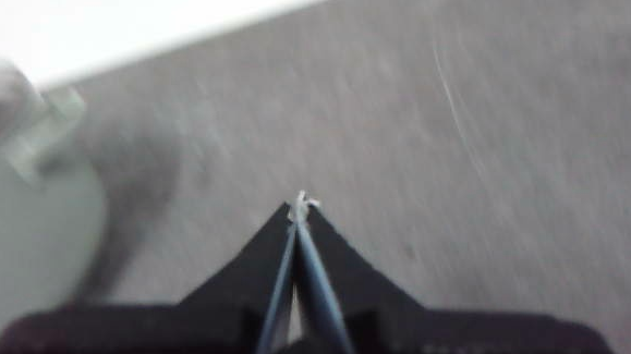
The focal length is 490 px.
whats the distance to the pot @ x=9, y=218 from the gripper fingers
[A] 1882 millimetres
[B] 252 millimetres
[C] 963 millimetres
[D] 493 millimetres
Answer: B
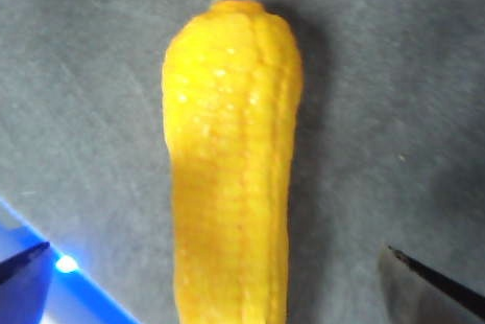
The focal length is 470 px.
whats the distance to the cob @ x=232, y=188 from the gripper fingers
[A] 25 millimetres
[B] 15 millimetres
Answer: A
